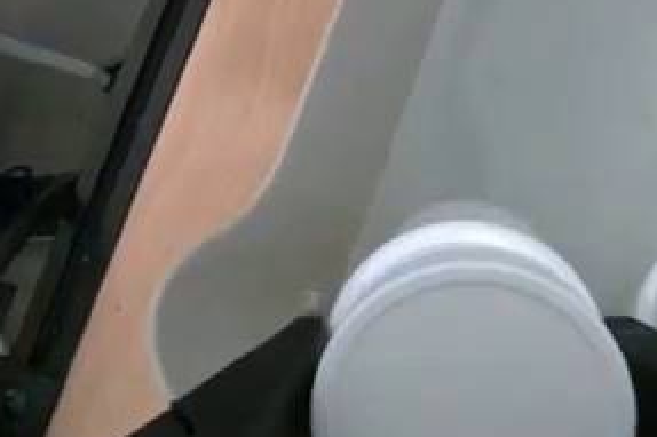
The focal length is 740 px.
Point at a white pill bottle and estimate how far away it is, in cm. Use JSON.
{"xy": [475, 403], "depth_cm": 8.3}
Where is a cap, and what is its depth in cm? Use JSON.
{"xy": [442, 271], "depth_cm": 8.2}
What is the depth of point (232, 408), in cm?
7.4
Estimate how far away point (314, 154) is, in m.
0.153
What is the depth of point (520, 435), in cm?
8.3
